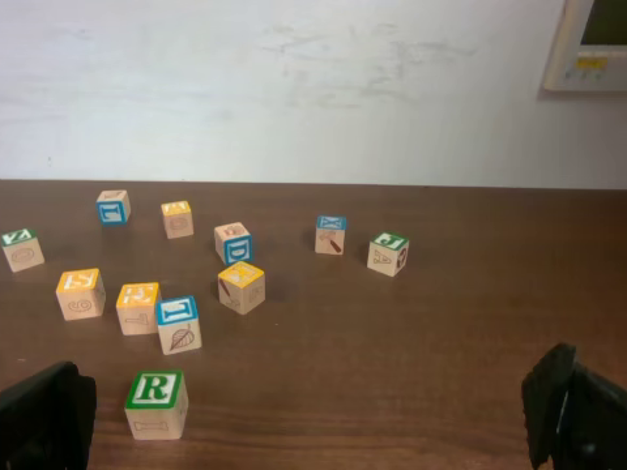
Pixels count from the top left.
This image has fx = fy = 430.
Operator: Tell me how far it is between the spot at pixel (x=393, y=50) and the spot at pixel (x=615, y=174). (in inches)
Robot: 15 in
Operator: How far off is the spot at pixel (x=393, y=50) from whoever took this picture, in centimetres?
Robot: 54 cm
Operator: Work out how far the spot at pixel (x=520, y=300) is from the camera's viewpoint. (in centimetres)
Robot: 41 cm
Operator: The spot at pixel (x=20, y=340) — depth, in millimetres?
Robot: 330 mm
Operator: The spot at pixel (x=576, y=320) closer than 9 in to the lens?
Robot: no
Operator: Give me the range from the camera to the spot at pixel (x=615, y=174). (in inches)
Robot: 25 in
